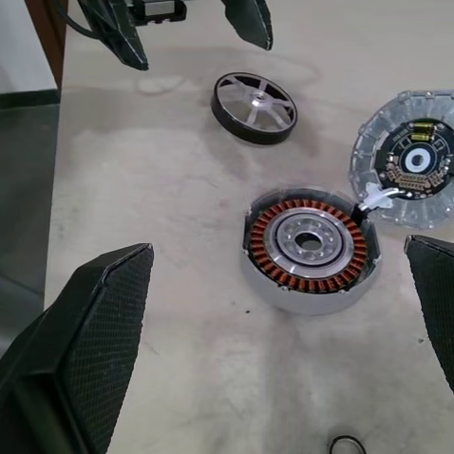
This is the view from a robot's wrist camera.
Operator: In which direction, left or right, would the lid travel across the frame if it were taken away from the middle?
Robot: Right.
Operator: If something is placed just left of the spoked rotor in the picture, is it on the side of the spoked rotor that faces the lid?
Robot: No.
